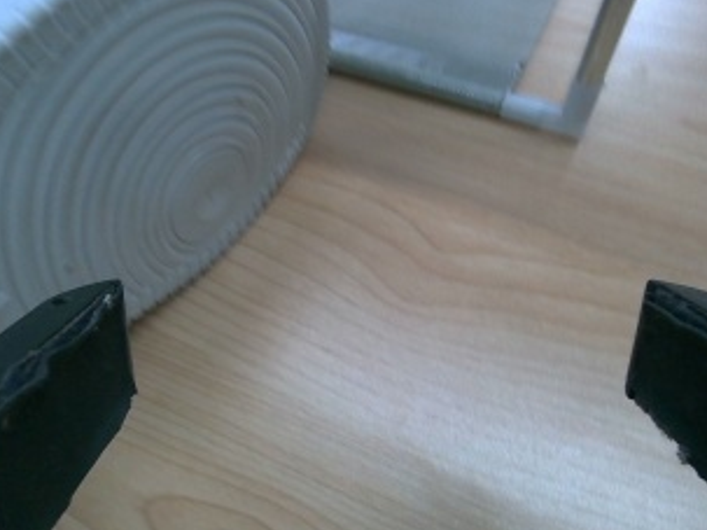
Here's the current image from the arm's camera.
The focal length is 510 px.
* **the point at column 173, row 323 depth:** 17.7 centimetres
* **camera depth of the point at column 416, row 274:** 18.6 centimetres
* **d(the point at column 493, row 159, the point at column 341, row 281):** 8.5 centimetres
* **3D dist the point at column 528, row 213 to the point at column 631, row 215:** 3.8 centimetres
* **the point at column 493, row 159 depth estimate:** 21.4 centimetres
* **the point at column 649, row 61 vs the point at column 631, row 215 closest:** the point at column 631, row 215
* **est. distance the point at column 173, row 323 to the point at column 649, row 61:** 24.5 centimetres
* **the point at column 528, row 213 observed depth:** 19.9 centimetres
